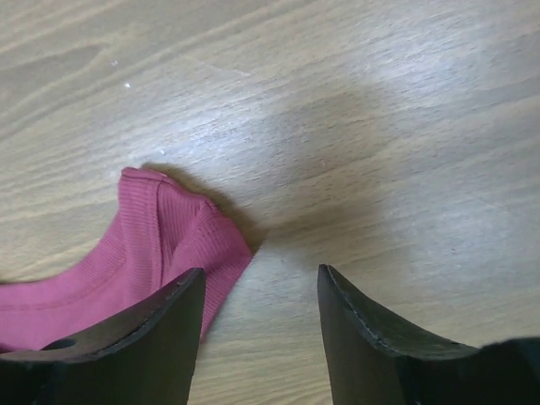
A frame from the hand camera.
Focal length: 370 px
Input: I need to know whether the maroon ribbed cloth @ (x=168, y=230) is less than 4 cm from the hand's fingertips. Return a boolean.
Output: false
